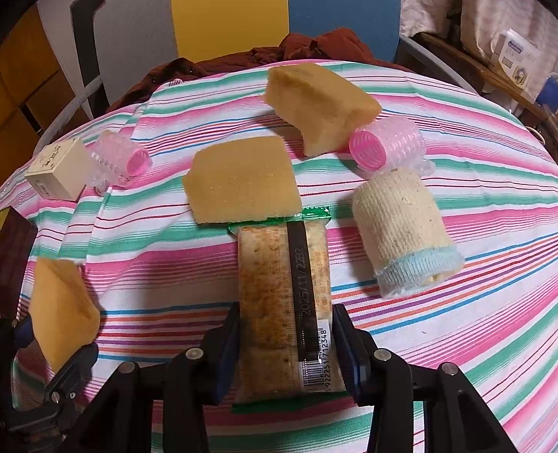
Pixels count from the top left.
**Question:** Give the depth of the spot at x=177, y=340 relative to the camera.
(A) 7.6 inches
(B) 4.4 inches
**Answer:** (B) 4.4 inches

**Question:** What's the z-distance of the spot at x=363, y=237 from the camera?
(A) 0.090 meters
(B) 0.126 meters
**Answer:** (B) 0.126 meters

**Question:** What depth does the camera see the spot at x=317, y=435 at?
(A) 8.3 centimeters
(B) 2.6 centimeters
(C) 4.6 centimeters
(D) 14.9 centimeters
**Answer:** (A) 8.3 centimeters

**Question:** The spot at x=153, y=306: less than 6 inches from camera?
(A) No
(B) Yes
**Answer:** (B) Yes

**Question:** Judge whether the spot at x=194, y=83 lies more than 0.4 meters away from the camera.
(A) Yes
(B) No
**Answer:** (B) No

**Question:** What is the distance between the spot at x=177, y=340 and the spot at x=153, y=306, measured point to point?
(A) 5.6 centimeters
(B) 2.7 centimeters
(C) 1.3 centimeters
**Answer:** (B) 2.7 centimeters

